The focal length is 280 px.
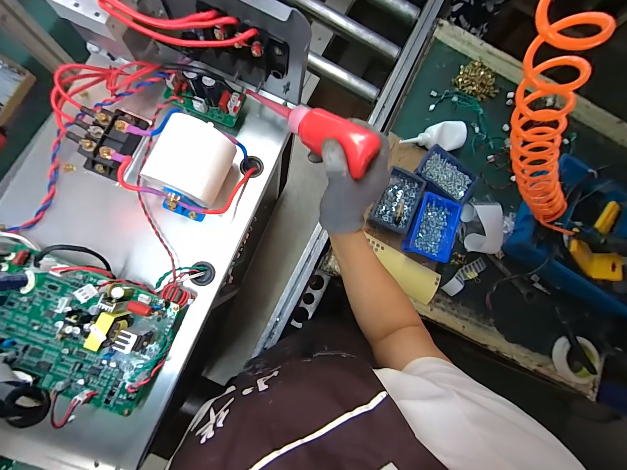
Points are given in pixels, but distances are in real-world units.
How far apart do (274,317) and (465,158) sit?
24.67 inches

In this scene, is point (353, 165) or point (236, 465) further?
point (353, 165)

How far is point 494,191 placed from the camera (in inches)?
31.75

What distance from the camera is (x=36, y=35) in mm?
487

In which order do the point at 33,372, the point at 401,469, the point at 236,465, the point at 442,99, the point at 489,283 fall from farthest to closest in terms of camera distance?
the point at 442,99 → the point at 489,283 → the point at 33,372 → the point at 236,465 → the point at 401,469

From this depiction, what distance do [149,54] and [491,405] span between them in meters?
0.474

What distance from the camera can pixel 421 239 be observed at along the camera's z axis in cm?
69.2

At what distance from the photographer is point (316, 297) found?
71.7cm

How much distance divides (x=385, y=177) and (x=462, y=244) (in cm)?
48.0

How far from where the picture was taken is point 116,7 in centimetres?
24.1

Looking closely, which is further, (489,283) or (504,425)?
(489,283)

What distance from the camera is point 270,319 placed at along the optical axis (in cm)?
65.4

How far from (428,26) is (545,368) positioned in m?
0.988

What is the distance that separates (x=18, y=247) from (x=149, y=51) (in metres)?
0.247

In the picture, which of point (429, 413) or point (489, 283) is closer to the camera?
point (429, 413)

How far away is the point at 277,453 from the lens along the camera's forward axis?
21.9 centimetres

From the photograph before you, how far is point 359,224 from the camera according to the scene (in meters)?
0.356

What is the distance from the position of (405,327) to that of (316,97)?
3.494 ft

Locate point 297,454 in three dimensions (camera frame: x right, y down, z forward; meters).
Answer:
(-0.012, 0.167, 0.215)

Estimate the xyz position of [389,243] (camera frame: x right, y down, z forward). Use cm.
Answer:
(18.5, 2.1, 68.7)

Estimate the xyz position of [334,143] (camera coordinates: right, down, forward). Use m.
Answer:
(0.021, -0.092, 0.283)

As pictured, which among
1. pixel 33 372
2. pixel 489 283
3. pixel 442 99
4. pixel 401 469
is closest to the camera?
pixel 401 469

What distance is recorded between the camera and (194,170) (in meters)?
0.288
